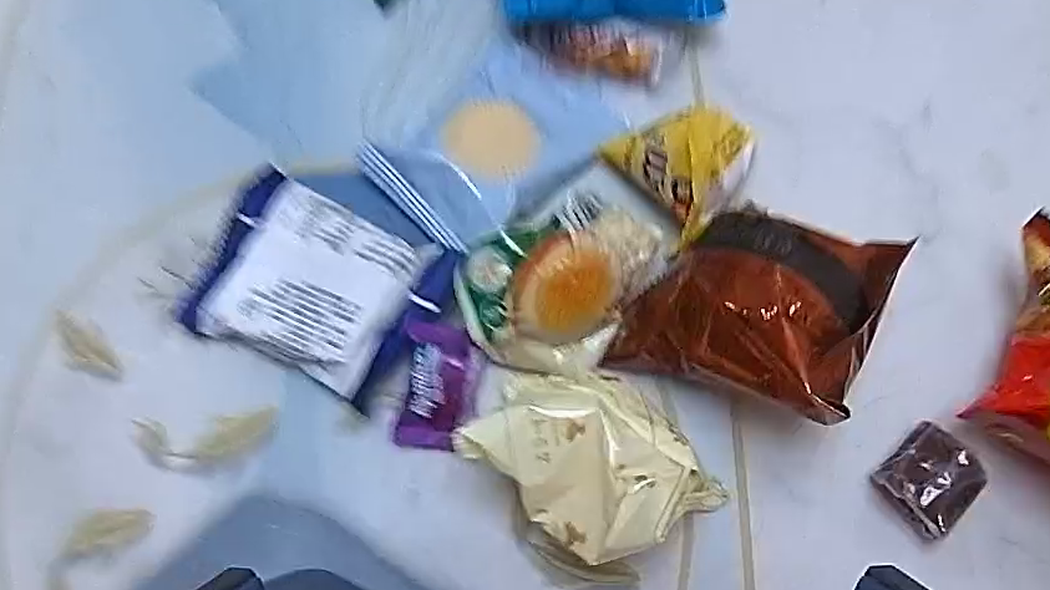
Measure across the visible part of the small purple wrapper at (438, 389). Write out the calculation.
Real size ≈ 4.2 cm
Endpoints: (432, 447), (445, 324)
Size in pixels = sqrt((445 - 432)^2 + (447 - 324)^2) = 124 px
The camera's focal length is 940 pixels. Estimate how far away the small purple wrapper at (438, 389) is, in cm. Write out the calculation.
Depth = focal length * real size / size in pixels = 940 * 4.2 / 124 = 31.8 cm
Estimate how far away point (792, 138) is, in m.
0.36
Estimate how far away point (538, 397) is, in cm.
28.0
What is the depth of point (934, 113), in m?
0.37
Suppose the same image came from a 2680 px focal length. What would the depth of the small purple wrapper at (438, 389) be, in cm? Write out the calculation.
Depth = focal length * real size / size in pixels = 2680 * 4.2 / 124 = 90.8 cm
